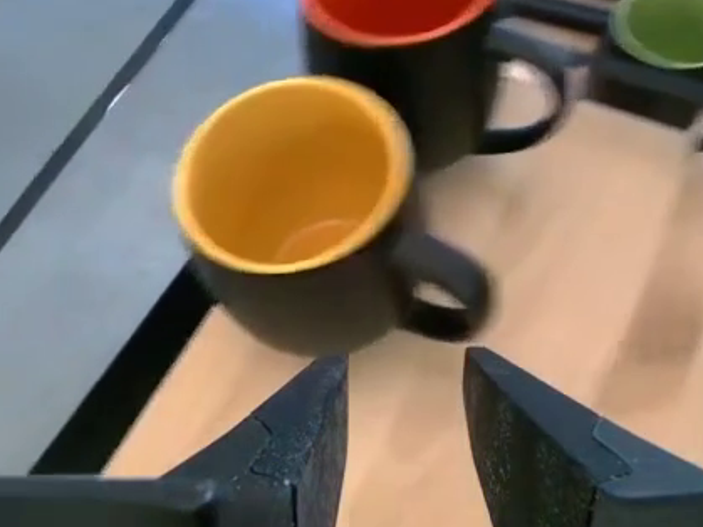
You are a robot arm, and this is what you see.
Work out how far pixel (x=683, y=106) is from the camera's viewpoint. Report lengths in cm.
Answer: Maybe 40 centimeters.
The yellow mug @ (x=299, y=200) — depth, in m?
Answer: Around 0.25 meters.
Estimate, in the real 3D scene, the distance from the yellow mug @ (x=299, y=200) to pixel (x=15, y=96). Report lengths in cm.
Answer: It's about 166 centimeters.
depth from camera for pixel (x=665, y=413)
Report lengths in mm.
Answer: Looks like 382 millimeters.
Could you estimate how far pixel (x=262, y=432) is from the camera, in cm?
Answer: Around 7 centimeters.
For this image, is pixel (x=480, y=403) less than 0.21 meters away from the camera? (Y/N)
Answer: Y.
